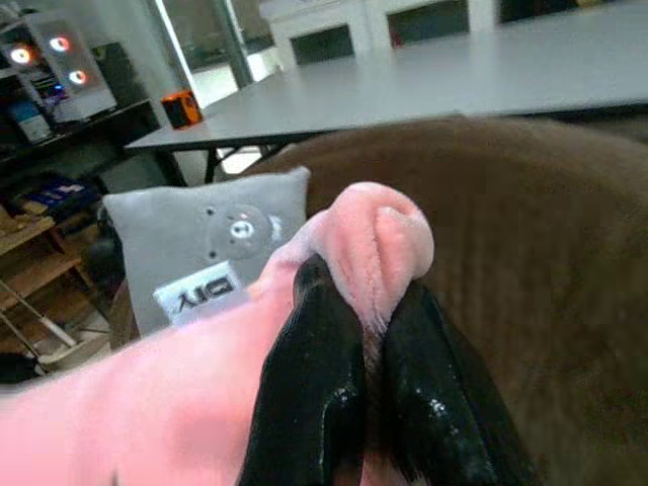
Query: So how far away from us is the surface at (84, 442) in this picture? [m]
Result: around 0.11 m
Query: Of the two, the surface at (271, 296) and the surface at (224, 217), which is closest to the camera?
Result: the surface at (271, 296)
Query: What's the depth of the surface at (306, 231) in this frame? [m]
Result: around 0.09 m
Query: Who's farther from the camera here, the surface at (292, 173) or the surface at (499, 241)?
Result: the surface at (292, 173)
